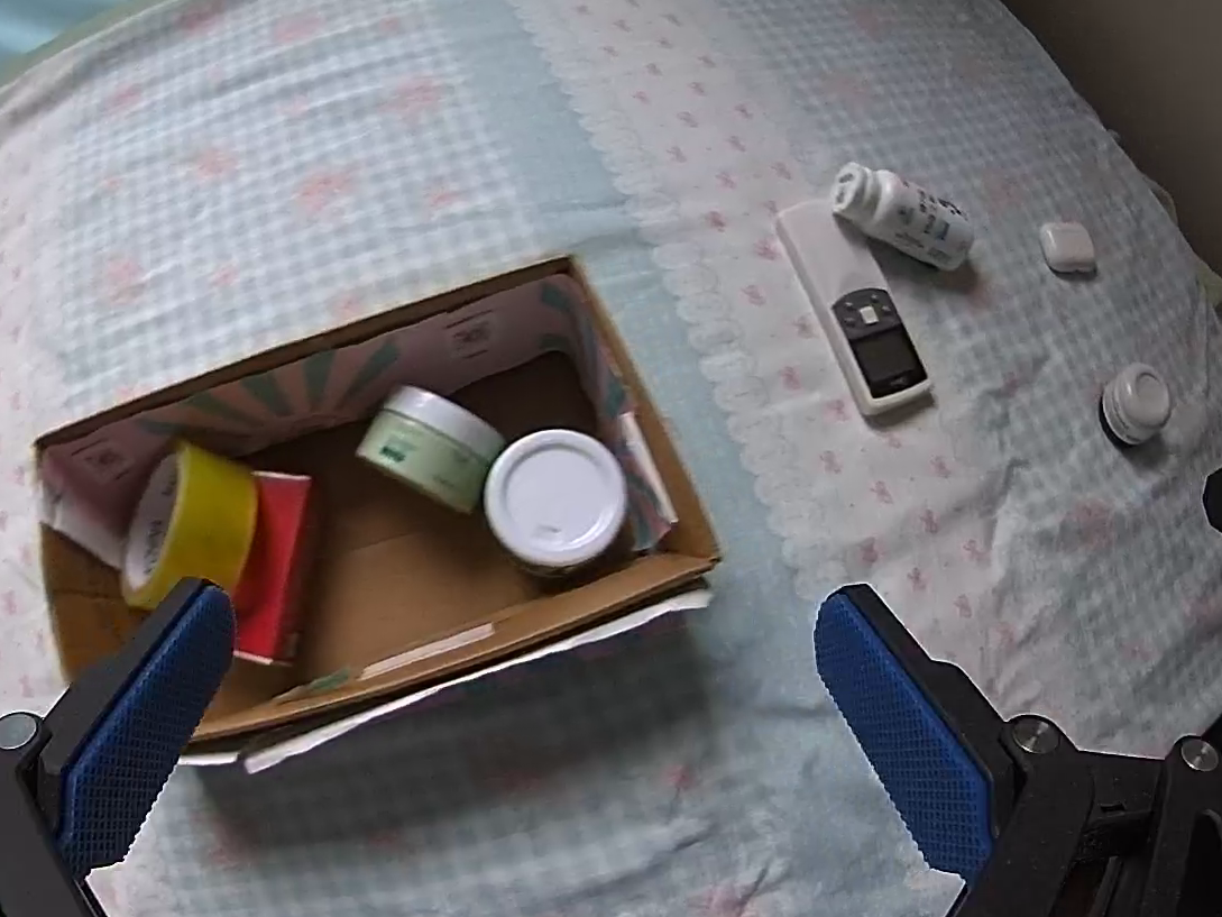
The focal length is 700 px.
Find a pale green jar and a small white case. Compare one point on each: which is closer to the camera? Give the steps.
Pale green jar: at (429, 447), depth: about 35.1 cm
Small white case: at (1066, 250), depth: about 45.9 cm
Compare the depths: 35.1 < 45.9
Answer: pale green jar
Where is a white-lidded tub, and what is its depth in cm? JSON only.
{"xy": [553, 495], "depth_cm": 35.2}
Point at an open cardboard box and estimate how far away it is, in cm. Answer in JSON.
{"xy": [682, 540], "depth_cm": 31.9}
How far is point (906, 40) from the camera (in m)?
0.55
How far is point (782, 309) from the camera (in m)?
0.45
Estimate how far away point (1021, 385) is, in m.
0.44
